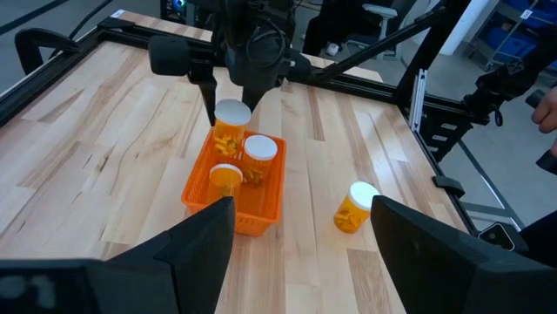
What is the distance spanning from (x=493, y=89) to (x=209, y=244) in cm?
90.1

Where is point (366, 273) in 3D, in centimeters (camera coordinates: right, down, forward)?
(11.2, 14.8, 36.5)

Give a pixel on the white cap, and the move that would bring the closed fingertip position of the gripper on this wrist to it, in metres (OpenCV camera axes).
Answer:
(231, 111), offset (-0.071, -0.080, 0.245)

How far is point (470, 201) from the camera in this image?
1.929 m

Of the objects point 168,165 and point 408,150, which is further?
point 408,150

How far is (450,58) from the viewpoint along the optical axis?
403.9 centimetres

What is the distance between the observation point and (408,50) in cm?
348.9

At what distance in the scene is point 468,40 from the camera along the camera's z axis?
4.164 m

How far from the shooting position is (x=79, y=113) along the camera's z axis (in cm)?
44.1

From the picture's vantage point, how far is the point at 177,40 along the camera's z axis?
11.70 inches

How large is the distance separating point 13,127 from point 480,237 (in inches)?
28.08

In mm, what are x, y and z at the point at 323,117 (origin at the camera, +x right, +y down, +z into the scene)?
(94, -92, 615)

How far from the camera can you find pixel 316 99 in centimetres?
66.3

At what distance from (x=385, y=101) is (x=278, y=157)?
1.498 feet

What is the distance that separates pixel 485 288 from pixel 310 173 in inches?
16.60

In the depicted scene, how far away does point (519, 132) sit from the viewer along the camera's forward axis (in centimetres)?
301.2

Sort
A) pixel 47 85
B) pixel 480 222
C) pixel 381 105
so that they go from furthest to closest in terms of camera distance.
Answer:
pixel 480 222 → pixel 381 105 → pixel 47 85

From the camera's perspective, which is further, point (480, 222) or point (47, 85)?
point (480, 222)
